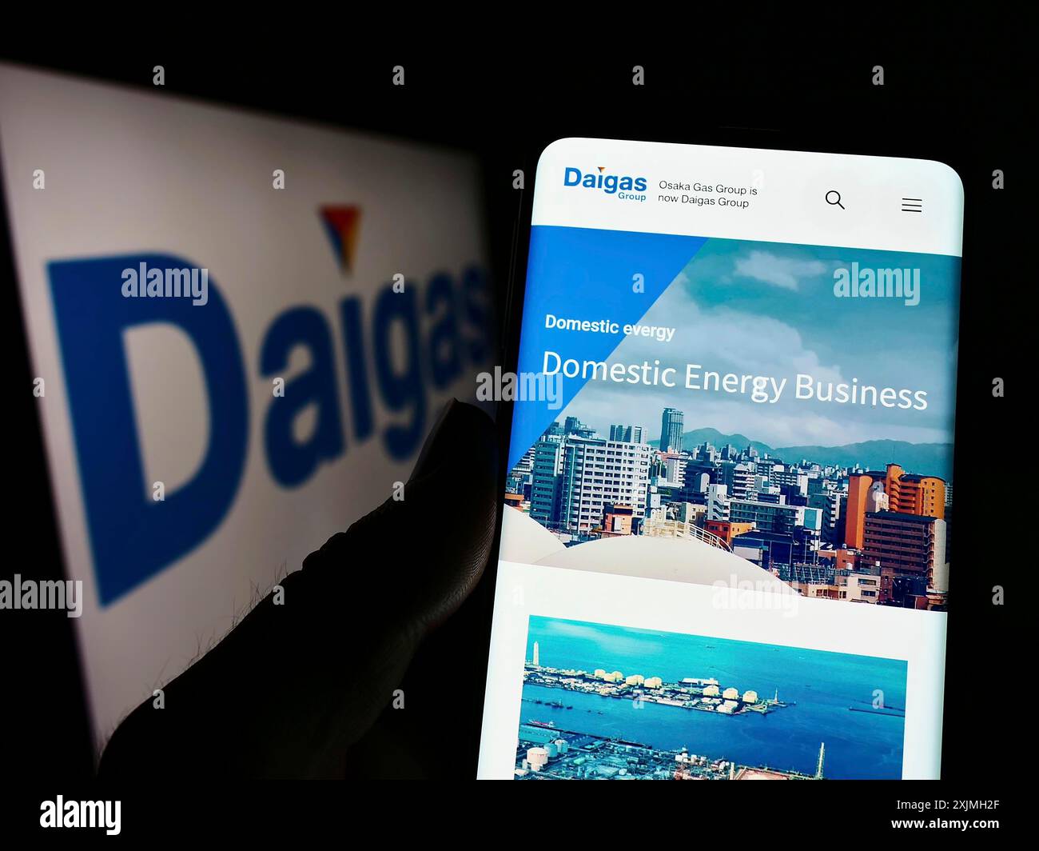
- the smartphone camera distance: 15.0 centimetres
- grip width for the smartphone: 7.2 centimetres
